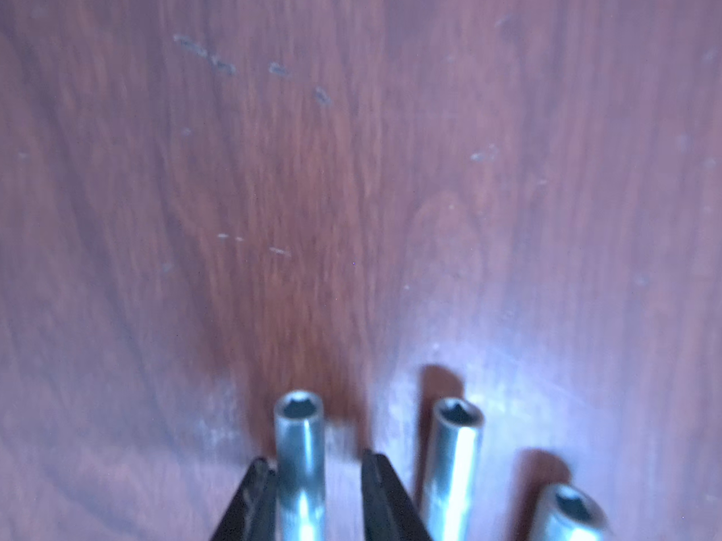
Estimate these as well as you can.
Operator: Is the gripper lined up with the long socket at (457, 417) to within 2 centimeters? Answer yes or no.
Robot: No.
